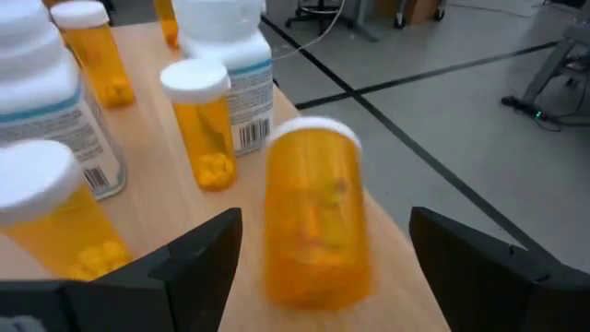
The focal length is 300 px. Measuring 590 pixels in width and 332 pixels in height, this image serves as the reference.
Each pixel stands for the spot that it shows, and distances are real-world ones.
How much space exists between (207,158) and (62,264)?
0.07 metres

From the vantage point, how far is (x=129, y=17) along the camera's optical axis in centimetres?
277.5

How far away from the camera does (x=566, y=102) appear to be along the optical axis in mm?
2005

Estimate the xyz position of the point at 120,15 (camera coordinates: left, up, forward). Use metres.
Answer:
(1.674, 1.443, 2.801)

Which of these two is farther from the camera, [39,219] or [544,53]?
[544,53]

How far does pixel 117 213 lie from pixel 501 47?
3466mm

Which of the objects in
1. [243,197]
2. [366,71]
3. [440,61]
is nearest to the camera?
[243,197]

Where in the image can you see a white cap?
[315,125]

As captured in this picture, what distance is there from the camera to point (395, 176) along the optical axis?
59.64 inches

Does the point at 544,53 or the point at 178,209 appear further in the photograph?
the point at 544,53

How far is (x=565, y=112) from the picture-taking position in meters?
1.93

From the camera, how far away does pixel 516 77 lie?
232.7 cm

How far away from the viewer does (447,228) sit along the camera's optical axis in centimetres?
8.4

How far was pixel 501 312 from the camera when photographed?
0.212 ft

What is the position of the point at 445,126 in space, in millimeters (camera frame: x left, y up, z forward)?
(-924, 249, 1836)

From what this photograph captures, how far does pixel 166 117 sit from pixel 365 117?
177.6 cm

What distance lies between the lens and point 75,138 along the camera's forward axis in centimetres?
12.1

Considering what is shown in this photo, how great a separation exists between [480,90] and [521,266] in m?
2.54
